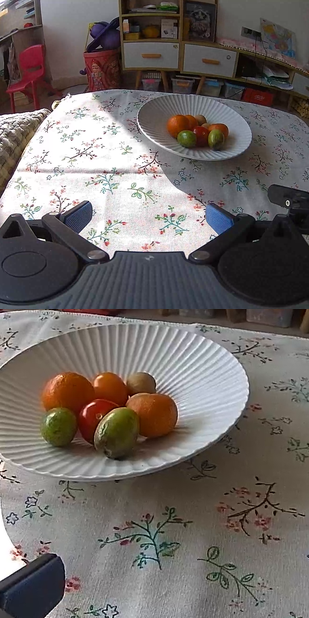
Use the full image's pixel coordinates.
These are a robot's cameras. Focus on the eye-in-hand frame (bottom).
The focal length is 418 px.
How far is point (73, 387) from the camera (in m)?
0.290
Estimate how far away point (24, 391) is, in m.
0.316
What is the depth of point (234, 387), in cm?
30.4
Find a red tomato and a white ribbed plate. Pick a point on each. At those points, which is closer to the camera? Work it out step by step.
Red tomato: pixel (97, 415), depth ≈ 27.6 cm
White ribbed plate: pixel (202, 370), depth ≈ 33.8 cm
Compare the depths: 27.6 < 33.8
Closer to the camera: red tomato
